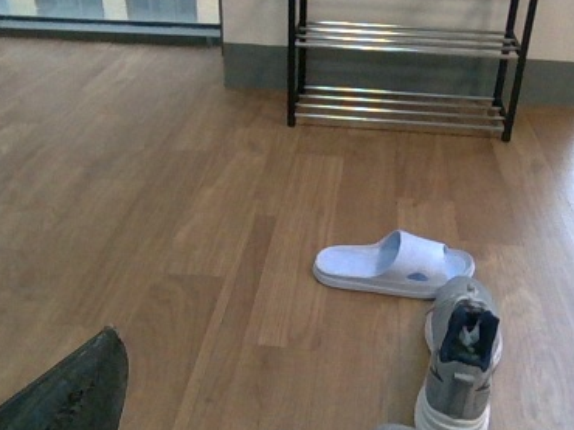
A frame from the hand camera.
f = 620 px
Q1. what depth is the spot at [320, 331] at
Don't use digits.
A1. Thirty-three inches.

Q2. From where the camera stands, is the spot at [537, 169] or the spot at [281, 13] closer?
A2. The spot at [537, 169].

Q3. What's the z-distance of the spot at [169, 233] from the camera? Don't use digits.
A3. Forty-two inches.

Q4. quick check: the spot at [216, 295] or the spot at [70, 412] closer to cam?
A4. The spot at [70, 412].

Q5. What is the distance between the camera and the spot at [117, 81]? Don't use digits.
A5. Sixty-eight inches.

